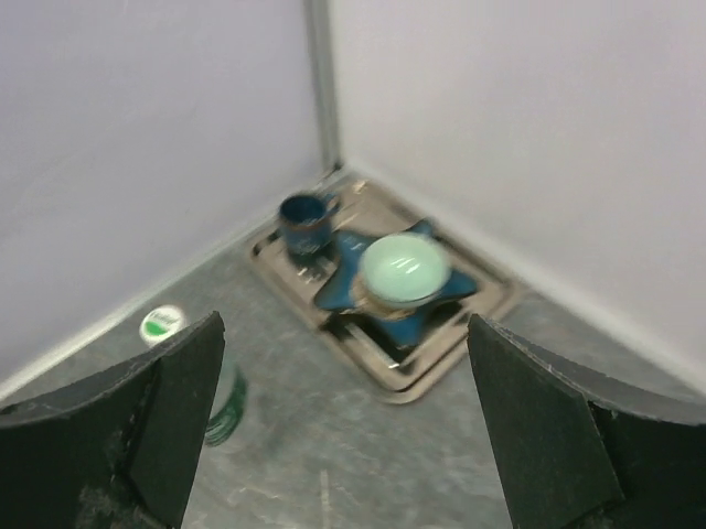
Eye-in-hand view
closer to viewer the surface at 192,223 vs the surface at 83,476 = surface at 83,476
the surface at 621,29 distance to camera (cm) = 38.3
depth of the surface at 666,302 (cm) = 49.8
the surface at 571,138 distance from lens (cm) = 47.2
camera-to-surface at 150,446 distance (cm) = 9.4
